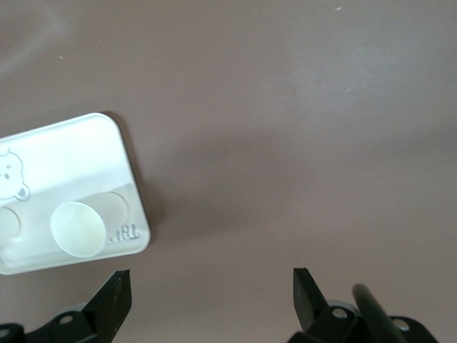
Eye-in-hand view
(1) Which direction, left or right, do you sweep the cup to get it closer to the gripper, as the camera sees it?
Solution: right
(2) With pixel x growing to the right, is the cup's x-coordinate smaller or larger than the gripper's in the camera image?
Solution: smaller
